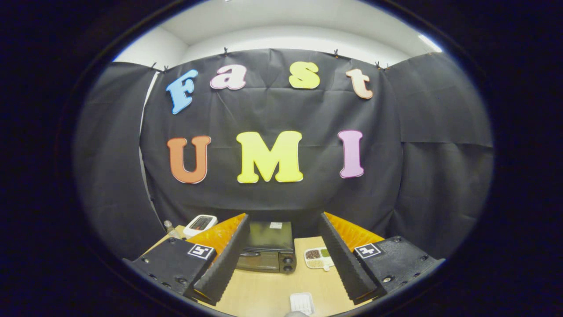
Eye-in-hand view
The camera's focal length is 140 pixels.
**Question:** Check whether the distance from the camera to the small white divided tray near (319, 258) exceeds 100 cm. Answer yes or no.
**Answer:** No

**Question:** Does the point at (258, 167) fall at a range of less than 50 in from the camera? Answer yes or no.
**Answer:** Yes

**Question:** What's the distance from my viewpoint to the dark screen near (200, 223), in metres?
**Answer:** Along the camera's viewing axis, the dark screen near (200, 223) is 0.546 m out.

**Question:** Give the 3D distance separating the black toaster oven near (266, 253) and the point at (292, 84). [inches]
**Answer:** Measured in 3D, the distance from the black toaster oven near (266, 253) to the point at (292, 84) is 36.5 in.

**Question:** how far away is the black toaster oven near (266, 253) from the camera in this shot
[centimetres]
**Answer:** Looking through the camera, the black toaster oven near (266, 253) is about 35.7 cm away.

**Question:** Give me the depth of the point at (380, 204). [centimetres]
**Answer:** Seen from the camera, the point at (380, 204) lies at a depth of 76.3 cm.

